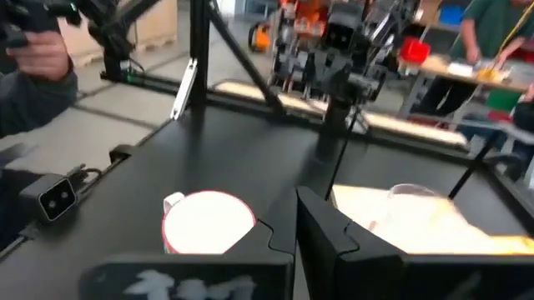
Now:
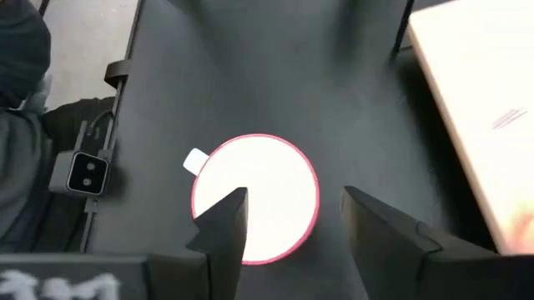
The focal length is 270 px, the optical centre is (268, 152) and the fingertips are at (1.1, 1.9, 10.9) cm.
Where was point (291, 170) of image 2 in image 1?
[234, 214]
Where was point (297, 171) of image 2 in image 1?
[238, 215]
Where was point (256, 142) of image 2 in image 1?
[215, 195]
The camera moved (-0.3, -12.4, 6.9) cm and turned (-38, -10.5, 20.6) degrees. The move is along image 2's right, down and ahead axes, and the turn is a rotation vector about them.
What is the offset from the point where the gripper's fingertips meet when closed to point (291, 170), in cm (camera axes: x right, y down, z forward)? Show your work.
In image 1: (234, 214)
Lens distortion: small
Corrected for the turn = (234, 214) rotated by (38, 10.5, -20.6) degrees = (275, 29)
Parallax in y = 29 - 170 = -141 px
Pixels from centre = 29 - 152 = -123 px
Depth = (focal length * move down - pixels from centre * move ahead) / parallax = (270 * (-12.4) - (-123) * 6.9) / (-141) = (-3348 - (-848.7)) / (-141) = -2499.3 / (-141) = 17.7 cm
Right of the camera = (x - centre x) * depth / focal length = (291 - 268) * 17.7 / 270 = 1.5 cm
Down from the camera = (y - centre y) * depth / focal length = (170 - 152) * 17.7 / 270 = 1.2 cm
Offset = (right, down, depth) - fingertips = (1.5, 1.2, 17.7) - (1.1, 1.9, 10.9) = (0.4, -0.7, 6.8) cm
Between the fingers? no
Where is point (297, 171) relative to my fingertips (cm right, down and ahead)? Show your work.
In image 1: (238, 215)
Lens distortion: small
Corrected for the turn = (238, 215) rotated by (38, 10.5, -20.6) degrees = (279, 28)
Parallax in y = 28 - 171 = -143 px
Pixels from centre = 28 - 152 = -124 px
Depth = (focal length * move down - pixels from centre * move ahead) / parallax = (270 * (-12.4) - (-124) * 6.9) / (-143) = (-3348 - (-855.6)) / (-143) = -2492.4 / (-143) = 17.4 cm
Right of the camera = (x - centre x) * depth / focal length = (297 - 268) * 17.4 / 270 = 1.9 cm
Down from the camera = (y - centre y) * depth / focal length = (171 - 152) * 17.4 / 270 = 1.2 cm
Offset = (right, down, depth) - fingertips = (1.9, 1.2, 17.4) - (1.1, 1.9, 10.9) = (0.8, -0.7, 6.5) cm
Between the fingers? no
